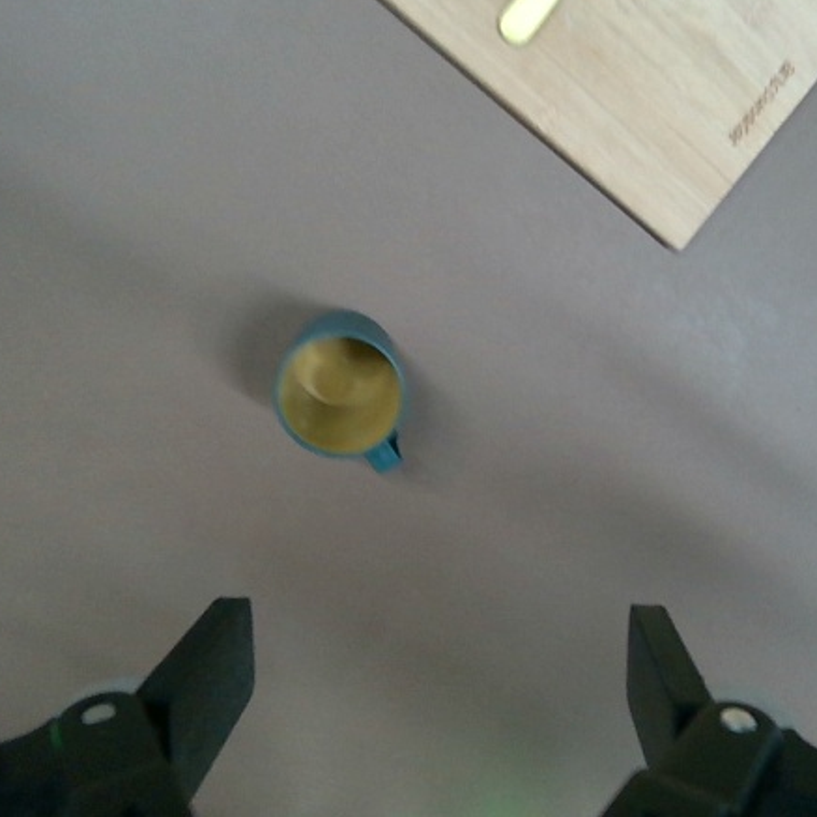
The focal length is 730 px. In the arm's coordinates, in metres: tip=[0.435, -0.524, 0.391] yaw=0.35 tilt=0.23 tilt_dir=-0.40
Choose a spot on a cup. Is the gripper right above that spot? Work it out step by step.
Cup: at (341, 382)
Spot straight below the gripper: (382, 343)
Offset right in the picture ≈ -0.031 m
Offset up in the picture ≈ -0.036 m
Picture right, in the arm's axes = (cos(yaw), sin(yaw)) = (cos(0.35), sin(0.35)) = (0.939, 0.343)
Picture up, in the arm's axes = (-sin(yaw), cos(yaw)) = (-0.343, 0.939)
Move = offset right * picture right + offset up * picture up = -0.031 * (0.939, 0.343) + (-0.036) * (-0.343, 0.939) = (-0.017, -0.044) m
Target = tip + move = (0.435, -0.524) + (-0.017, -0.044) = (0.418, -0.568) m
Length of the move = sqrt((-0.017)^2 + (-0.044)^2) = 0.047 m
Lined up (within 0.02 m)? 0.047 >= 0.02, so no
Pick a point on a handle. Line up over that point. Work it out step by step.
Handle: at (528, 12)
Spot straight below the gripper: (382, 343)
Offset right in the picture ≈ 0.108 m
Offset up in the picture ≈ 0.219 m
Picture right, in the arm's axes = (cos(yaw), sin(yaw)) = (cos(0.35), sin(0.35)) = (0.939, 0.343)
Picture up, in the arm's axes = (-sin(yaw), cos(yaw)) = (-0.343, 0.939)
Move = offset right * picture right + offset up * picture up = 0.108 * (0.939, 0.343) + 0.219 * (-0.343, 0.939) = (0.026, 0.243) m
Target = tip + move = (0.435, -0.524) + (0.026, 0.243) = (0.461, -0.281) m
Length of the move = sqrt(0.026^2 + 0.243^2) = 0.244 m
Lined up to begin with (within 0.02 m)? 0.244 >= 0.02, so no
